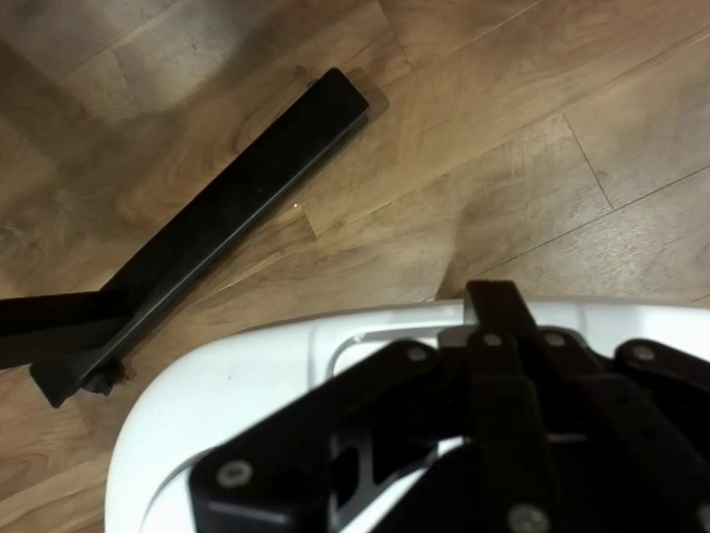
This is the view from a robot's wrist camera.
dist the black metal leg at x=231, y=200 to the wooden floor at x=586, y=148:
50 cm.
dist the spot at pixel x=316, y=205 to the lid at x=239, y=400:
64 cm.
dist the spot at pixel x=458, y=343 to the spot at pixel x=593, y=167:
68 cm.
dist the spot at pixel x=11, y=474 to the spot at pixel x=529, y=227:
99 cm.
